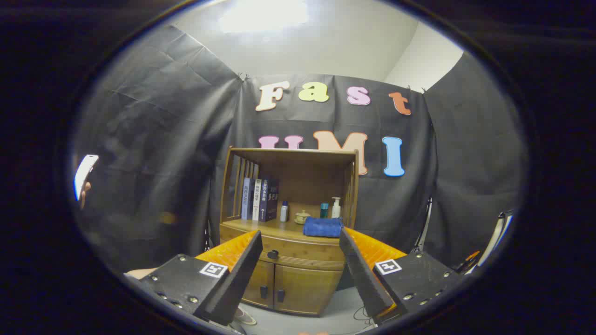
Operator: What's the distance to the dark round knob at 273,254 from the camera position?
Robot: 484 millimeters
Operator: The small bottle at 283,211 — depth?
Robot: 803 millimeters
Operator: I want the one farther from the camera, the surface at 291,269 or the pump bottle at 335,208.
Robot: the pump bottle at 335,208
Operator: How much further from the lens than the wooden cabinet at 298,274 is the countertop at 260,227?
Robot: 161 millimeters
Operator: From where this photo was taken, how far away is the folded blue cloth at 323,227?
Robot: 569 millimeters
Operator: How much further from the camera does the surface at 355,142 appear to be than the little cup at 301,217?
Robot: 185 millimeters
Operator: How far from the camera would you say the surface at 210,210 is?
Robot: 913 millimeters
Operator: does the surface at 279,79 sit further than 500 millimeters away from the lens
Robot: yes
